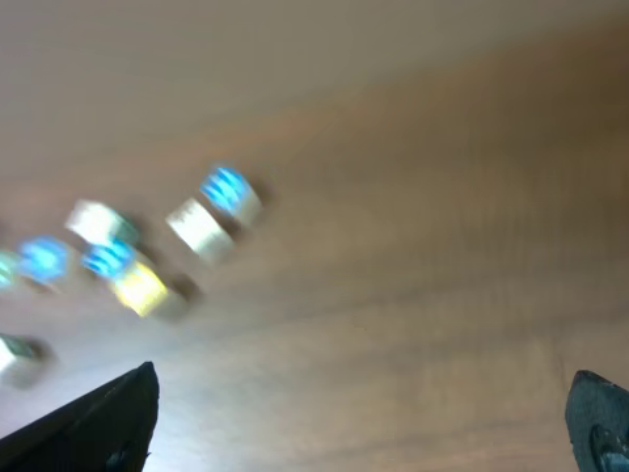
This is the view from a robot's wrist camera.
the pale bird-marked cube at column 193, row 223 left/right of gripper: left
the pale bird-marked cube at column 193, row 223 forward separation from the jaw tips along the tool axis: 0.263 m
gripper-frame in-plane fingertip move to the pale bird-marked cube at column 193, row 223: 0.147 m left / 0.071 m down
